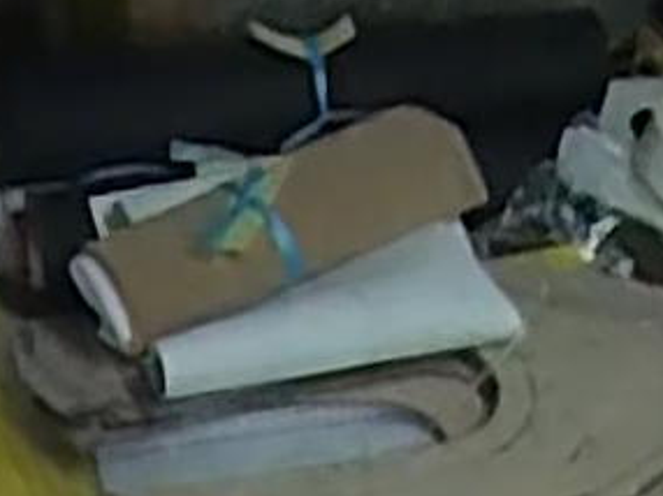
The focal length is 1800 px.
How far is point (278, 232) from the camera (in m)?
0.84
